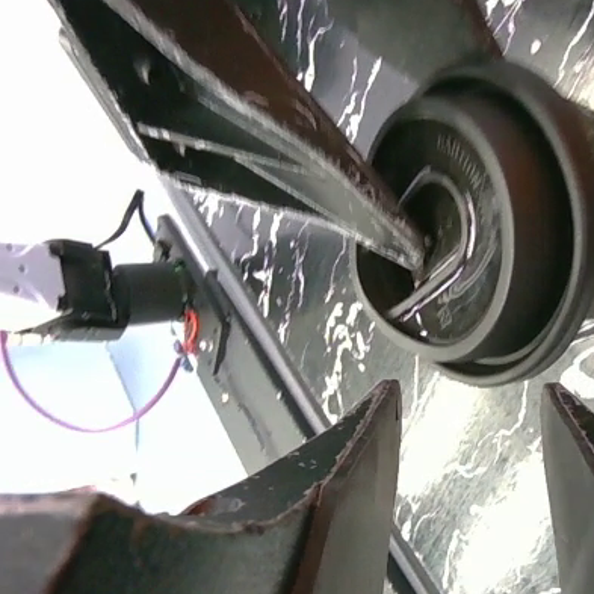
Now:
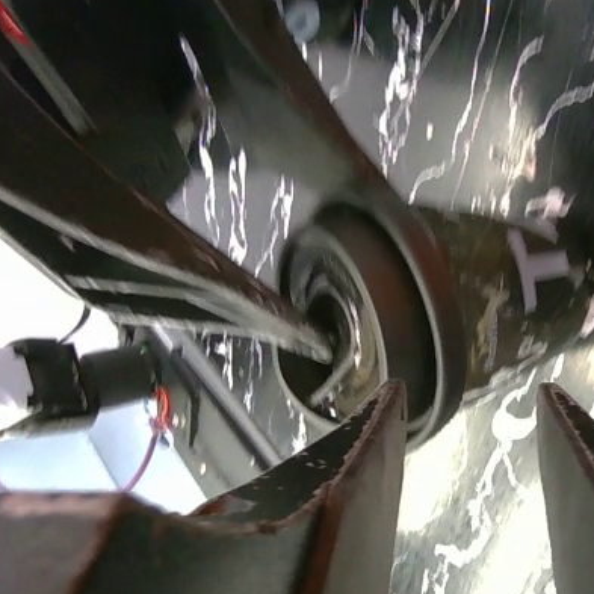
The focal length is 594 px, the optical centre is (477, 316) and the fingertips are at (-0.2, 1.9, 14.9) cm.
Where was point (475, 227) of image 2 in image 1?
out of view
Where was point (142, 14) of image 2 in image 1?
out of view
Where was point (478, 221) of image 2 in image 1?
out of view
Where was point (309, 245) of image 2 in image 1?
[426, 119]
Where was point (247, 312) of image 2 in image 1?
[338, 194]
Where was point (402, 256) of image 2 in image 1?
[547, 140]
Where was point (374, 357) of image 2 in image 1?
[488, 264]
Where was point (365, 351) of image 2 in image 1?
[475, 256]
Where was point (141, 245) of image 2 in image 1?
[237, 83]
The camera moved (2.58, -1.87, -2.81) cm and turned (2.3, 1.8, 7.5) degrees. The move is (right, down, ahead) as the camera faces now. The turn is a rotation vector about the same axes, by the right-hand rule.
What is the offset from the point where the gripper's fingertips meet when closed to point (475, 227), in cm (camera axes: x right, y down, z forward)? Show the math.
Same point in image 1: out of view, so can't triangulate
Depth by eye ≈ 19.2 cm
Right of the camera = (x − centre x) × depth ÷ focal length = (475 − 477) × 19.2 ÷ 594 = -0.1 cm
Down from the camera = (y − centre y) × depth ÷ focal length = (227 − 316) × 19.2 ÷ 594 = -2.9 cm
Offset = (right, down, depth) − fingertips = (-0.1, -2.9, 19.2) − (-0.2, 1.9, 14.9) = (0.1, -4.8, 4.3) cm
Between the fingers? no
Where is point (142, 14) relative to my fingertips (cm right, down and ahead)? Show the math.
Same point in image 1: out of view, so can't triangulate
Depth by eye ≈ 16.1 cm
Right of the camera ≈ -9.2 cm
Down from the camera ≈ -8.3 cm
Offset = (right, down, depth) − fingertips = (-9.2, -8.3, 16.1) − (-0.2, 1.9, 14.9) = (-9.0, -10.2, 1.2) cm
Between the fingers? no
